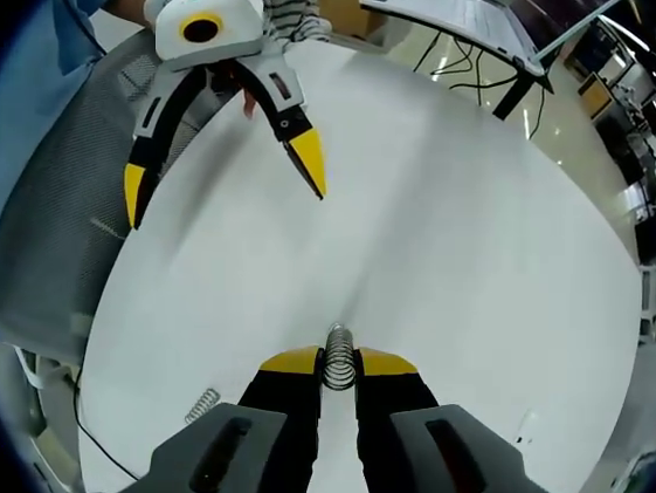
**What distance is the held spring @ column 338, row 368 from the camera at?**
about 0.108 m

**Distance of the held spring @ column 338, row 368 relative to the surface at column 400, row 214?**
about 0.191 m

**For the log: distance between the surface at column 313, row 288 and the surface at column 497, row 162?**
about 0.323 m

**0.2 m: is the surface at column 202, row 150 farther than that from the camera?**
yes

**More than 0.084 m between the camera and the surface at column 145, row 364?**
yes

